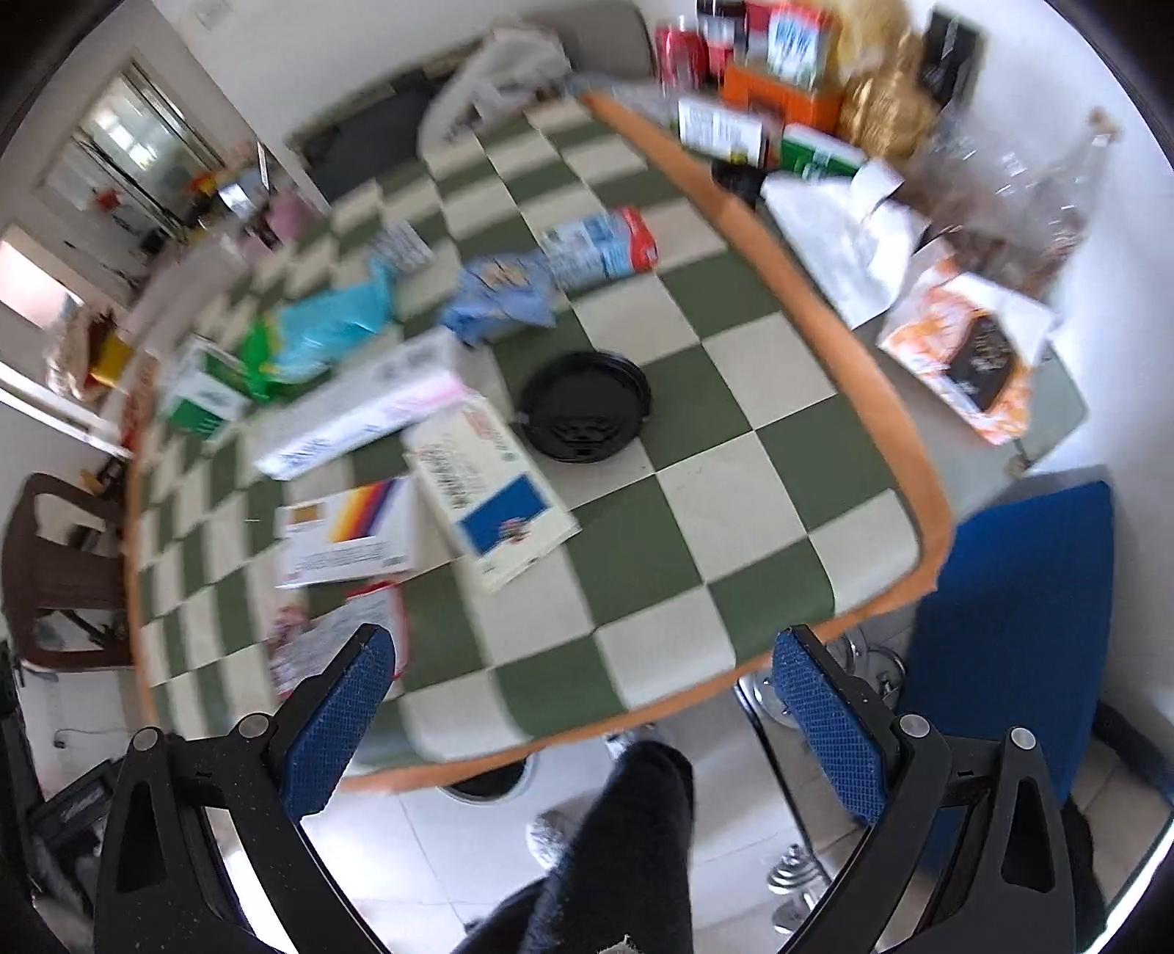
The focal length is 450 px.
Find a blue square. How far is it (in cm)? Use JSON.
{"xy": [502, 520], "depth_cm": 29.9}
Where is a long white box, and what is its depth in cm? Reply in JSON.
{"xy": [360, 419], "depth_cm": 32.5}
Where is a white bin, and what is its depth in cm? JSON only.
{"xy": [489, 782], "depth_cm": 76.5}
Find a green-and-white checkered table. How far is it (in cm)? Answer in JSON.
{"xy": [705, 514], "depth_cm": 28.7}
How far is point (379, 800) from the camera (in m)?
0.967
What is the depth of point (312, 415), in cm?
33.1
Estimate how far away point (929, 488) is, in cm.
25.2
